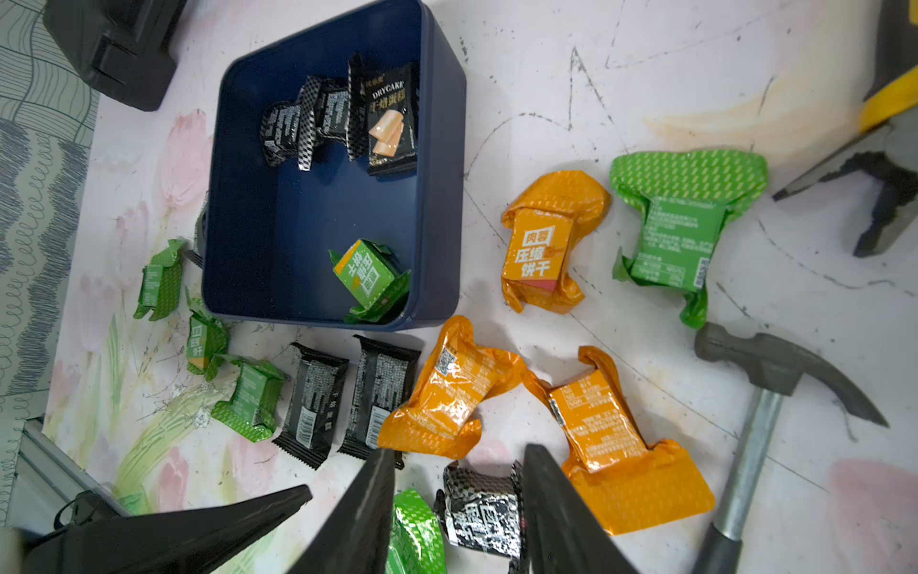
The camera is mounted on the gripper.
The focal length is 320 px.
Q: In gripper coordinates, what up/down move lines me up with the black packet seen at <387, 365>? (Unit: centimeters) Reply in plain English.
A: The up/down offset of the black packet seen at <387, 365> from the tool axis, in the tool frame, is 6.0 cm down.
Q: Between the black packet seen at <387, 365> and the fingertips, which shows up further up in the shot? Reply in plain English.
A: In the shot, the black packet seen at <387, 365> appears further up.
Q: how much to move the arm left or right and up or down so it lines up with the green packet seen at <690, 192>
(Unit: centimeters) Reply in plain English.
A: Lining the jaws up with the green packet seen at <690, 192> requires a translation of 12.2 cm right and 5.2 cm up.
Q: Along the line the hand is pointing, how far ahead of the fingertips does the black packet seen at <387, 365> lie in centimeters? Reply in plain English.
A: The approach-axis offset between the TCP and the black packet seen at <387, 365> is 11.3 cm.
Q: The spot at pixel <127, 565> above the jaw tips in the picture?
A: No.
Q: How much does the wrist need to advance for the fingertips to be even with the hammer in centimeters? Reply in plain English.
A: Only counting the approach direction, the hammer is forward of the fingertip plane by 5.3 cm.
